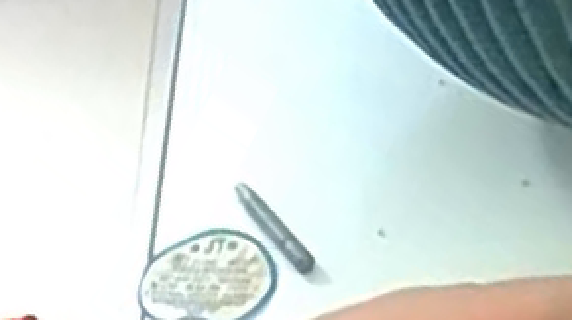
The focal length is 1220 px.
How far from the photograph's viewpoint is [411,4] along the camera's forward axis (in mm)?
353

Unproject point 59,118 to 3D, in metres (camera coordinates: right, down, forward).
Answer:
(-0.434, -0.079, 2.354)

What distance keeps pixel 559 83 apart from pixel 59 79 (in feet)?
6.701

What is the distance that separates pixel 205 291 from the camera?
378 millimetres

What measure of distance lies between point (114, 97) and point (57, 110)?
0.174 meters

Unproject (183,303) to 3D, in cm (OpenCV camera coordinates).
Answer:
(-3.1, 4.4, 37.4)

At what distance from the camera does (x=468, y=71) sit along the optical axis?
374 mm

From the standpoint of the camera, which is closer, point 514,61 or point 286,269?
point 514,61

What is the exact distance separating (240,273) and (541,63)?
115 millimetres

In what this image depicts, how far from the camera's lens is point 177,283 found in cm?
38.2

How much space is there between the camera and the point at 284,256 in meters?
0.386

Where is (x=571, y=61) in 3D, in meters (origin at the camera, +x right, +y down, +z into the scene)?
(0.077, -0.026, 0.331)

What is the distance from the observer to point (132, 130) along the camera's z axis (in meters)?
2.251

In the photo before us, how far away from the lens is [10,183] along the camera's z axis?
8.135 ft

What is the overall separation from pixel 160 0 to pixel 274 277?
1.677 metres

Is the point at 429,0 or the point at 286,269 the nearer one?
the point at 429,0

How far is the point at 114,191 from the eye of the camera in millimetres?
2308

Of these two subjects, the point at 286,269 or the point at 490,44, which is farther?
the point at 286,269

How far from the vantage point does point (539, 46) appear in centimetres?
33.2

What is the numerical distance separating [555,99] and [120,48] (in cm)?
187.0

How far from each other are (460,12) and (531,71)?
0.087ft
